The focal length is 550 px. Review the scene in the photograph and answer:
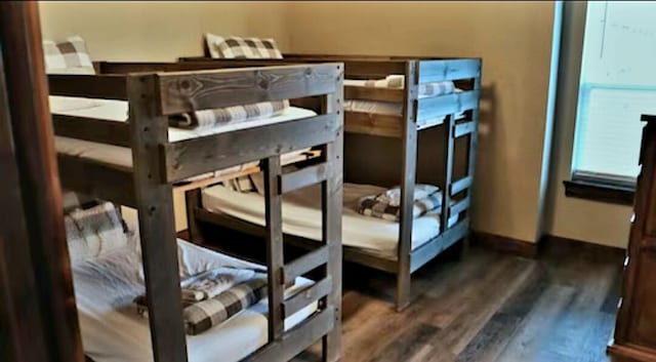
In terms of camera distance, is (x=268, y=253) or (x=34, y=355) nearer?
(x=34, y=355)

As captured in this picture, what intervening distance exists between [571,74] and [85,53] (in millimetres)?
2607

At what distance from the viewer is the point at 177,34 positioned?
322 cm

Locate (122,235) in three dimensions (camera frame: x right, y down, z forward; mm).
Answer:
(-966, 255, 2566)

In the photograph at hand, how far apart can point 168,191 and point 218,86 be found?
311mm

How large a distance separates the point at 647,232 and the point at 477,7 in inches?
65.7

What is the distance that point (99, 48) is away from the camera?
9.34 feet

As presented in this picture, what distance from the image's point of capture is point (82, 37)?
2738 millimetres

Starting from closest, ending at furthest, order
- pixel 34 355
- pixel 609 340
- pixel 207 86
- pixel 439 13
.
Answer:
pixel 34 355 < pixel 207 86 < pixel 609 340 < pixel 439 13

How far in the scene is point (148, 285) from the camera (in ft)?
4.62

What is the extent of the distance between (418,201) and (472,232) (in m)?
0.72

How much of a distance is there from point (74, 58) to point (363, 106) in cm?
138

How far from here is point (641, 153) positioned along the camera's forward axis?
2.07m

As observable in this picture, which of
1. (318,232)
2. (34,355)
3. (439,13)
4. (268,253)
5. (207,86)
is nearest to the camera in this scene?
(34,355)

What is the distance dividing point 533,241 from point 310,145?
1.94 metres

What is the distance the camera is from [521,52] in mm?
3070

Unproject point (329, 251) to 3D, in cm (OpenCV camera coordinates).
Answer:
(1, 26, 203)

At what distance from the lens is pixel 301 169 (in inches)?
73.0

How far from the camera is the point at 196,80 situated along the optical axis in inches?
55.3

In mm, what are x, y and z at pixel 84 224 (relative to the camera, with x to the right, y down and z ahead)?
(-1078, 191, 2416)

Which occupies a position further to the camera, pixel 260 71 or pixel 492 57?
pixel 492 57

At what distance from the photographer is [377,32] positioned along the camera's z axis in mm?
3609

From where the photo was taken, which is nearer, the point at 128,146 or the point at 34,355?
the point at 34,355
